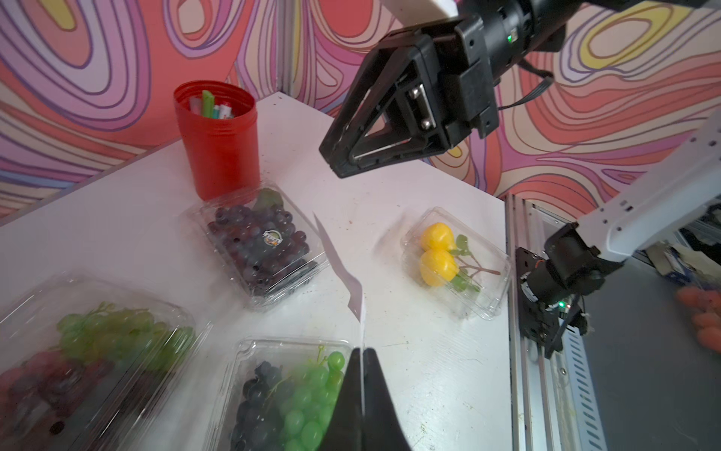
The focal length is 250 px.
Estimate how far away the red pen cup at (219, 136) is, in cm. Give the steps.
Physical size ≈ 10.5 cm
Edge pixels: (184, 144), (256, 128)
Size in pixels = √((256 − 184)² + (144 − 128)²) = 74 px
Distance from the camera = focal length × physical size ÷ size in pixels = 250 × 10.5 ÷ 74 = 35.5 cm
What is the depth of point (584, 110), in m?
0.554
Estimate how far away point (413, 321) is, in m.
0.391
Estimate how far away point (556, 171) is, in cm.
64.5
